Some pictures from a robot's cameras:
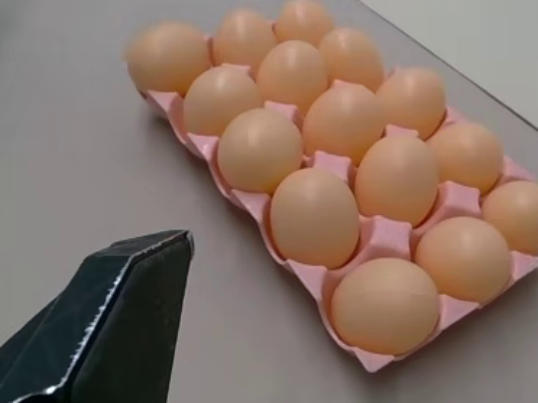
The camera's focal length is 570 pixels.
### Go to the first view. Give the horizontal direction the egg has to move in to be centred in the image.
left

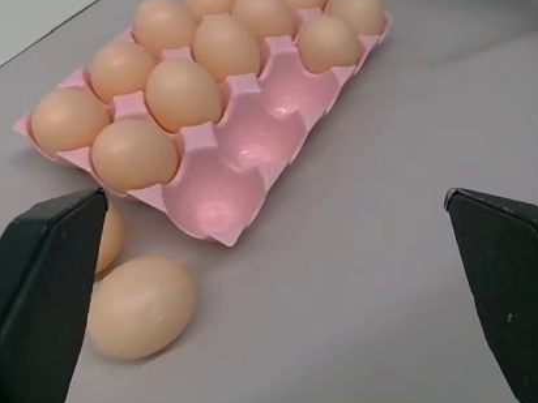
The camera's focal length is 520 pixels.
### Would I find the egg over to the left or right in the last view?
left

